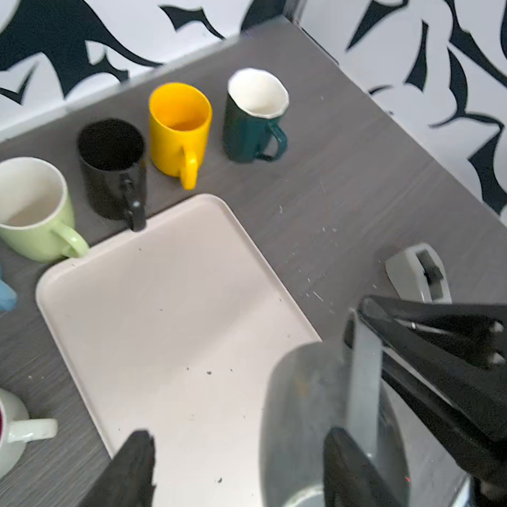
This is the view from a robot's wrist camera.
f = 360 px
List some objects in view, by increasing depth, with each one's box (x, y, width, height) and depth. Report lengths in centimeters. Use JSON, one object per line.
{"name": "black mug", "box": [77, 119, 70, 112], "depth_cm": 47.1}
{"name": "yellow mug", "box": [149, 83, 63, 107], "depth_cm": 51.9}
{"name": "dark green mug", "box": [223, 68, 66, 95], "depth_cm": 53.0}

